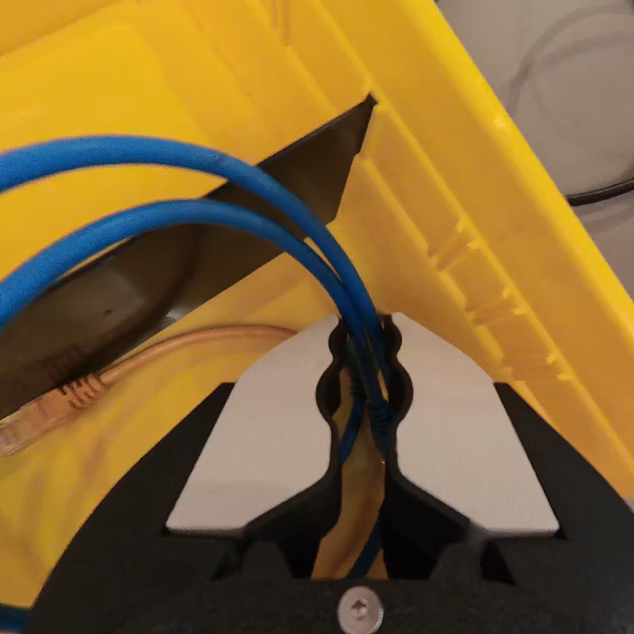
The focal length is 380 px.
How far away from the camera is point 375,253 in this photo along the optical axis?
167mm

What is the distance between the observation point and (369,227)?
15.8cm

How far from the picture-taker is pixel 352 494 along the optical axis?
167 millimetres

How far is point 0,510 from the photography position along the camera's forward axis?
16.3cm

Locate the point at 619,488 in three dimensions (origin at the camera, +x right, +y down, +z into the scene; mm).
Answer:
(98, 56, 105)

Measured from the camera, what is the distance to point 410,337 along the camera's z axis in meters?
0.108

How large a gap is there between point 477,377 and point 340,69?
9.8 centimetres

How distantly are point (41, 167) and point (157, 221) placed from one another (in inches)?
0.80

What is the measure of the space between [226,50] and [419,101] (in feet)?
0.397

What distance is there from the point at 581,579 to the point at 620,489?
0.084 m

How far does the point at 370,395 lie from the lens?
140 millimetres

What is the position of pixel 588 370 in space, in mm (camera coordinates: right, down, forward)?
(74, 15, 92)

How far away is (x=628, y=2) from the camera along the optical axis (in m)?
0.206

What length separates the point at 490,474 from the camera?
0.065 meters

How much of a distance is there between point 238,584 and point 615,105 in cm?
27.4

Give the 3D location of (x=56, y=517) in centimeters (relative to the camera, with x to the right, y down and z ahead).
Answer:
(-10.3, 8.3, 16.3)

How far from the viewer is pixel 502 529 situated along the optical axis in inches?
2.20

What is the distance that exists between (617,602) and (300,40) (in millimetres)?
159
